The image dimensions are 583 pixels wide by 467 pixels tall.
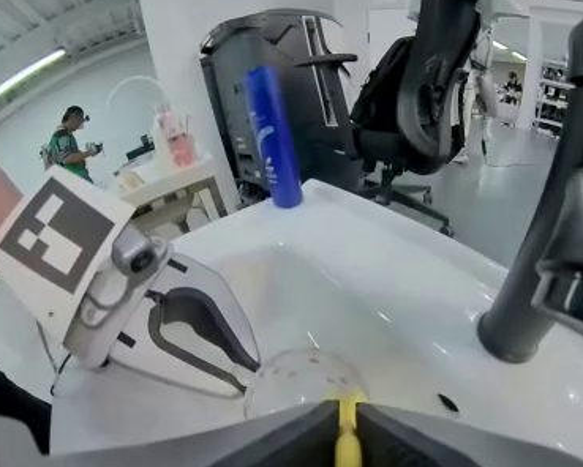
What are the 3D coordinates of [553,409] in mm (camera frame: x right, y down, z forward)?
(154, 100, 60)

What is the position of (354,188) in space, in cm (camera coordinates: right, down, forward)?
(39.1, -29.5, 148.5)

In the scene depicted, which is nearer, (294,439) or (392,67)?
(294,439)

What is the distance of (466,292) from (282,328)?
19.1 cm

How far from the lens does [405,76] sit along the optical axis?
25.73 inches

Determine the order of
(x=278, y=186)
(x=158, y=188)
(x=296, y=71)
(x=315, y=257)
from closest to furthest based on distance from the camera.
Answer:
(x=315, y=257) < (x=278, y=186) < (x=158, y=188) < (x=296, y=71)

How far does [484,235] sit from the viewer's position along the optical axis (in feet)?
3.08

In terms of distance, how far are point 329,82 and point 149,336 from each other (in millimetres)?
897

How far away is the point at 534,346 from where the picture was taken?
85 millimetres

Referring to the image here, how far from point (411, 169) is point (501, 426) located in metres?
0.92

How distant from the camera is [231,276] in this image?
0.28m

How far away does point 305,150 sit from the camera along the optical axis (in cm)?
129.5

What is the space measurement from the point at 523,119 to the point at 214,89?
17.747 feet

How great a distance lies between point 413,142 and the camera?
2.350 ft

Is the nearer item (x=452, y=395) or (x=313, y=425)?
(x=313, y=425)

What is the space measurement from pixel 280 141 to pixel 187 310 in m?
0.22

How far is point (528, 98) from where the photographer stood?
297.8cm

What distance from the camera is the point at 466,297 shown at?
14.9 cm

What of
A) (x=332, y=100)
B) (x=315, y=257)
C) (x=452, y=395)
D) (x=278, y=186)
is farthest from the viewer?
(x=332, y=100)

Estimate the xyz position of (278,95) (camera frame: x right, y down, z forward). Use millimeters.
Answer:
(-20, -164, 277)

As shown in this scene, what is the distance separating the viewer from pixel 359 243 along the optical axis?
24.1 cm

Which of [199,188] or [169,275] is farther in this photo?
[199,188]

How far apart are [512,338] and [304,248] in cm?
21.1
